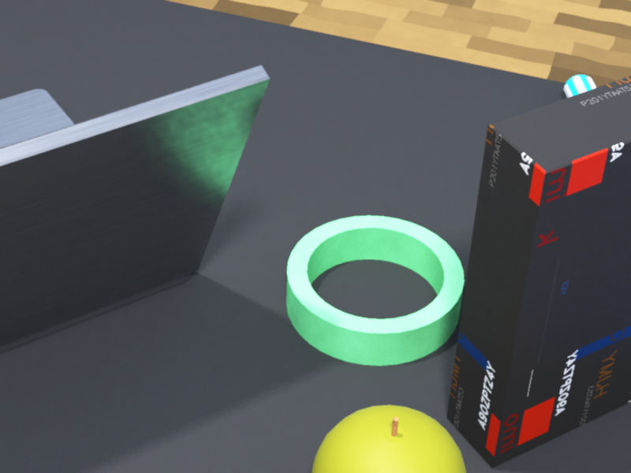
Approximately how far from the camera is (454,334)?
0.751 metres

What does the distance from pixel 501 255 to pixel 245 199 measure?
0.263 meters

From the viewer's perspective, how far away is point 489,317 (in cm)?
63.3

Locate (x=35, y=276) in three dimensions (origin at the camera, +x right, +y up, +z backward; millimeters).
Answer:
(-138, -20, -668)

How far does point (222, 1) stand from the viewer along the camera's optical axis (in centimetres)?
251.1

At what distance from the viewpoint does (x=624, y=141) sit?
57.6 cm

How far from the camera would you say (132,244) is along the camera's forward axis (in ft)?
2.284

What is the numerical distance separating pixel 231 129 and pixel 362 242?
0.170 metres

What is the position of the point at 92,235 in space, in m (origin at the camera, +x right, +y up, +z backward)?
(-0.108, 0.001, -0.662)

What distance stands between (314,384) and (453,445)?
0.394ft

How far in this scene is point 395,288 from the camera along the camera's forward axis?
77.8cm

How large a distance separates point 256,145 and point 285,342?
0.594ft

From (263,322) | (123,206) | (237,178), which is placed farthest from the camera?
(237,178)

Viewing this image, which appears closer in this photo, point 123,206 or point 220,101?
point 220,101

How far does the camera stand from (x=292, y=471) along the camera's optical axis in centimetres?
67.2

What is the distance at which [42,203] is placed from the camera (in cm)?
60.7

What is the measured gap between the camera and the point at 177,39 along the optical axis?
3.191 feet

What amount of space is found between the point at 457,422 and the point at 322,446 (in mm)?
99

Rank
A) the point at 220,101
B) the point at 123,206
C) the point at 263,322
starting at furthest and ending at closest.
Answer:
the point at 263,322
the point at 123,206
the point at 220,101

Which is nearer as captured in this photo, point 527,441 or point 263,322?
point 527,441

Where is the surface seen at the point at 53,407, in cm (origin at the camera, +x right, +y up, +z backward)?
(-13.5, -8.8, -70.0)

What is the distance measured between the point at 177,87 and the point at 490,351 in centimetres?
36.9

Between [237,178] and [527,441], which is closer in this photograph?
[527,441]
